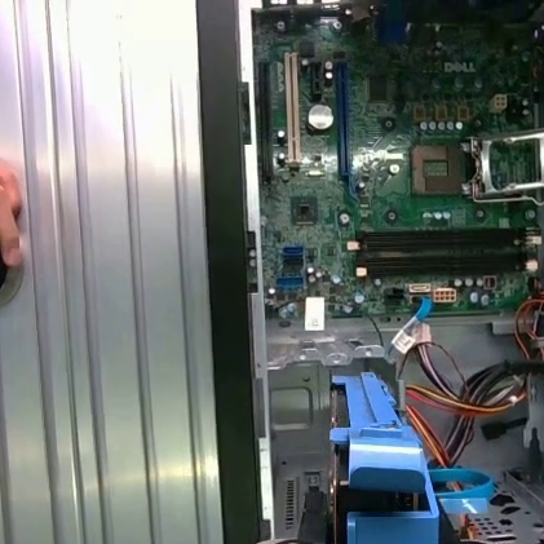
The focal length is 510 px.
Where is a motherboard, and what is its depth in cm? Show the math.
Pixel: (372, 110)
Opposite edges: (394, 28), (401, 312)
Span in the image = √((401 - 394)² + (312 - 28)²) = 284 px
Real span ≈ 22.8 cm
Distance = focal length × real span / span in the image = 510 × 22.8 / 284 = 40.9 cm
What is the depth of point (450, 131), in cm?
41.9
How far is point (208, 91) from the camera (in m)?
0.25
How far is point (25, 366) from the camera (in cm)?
41.5
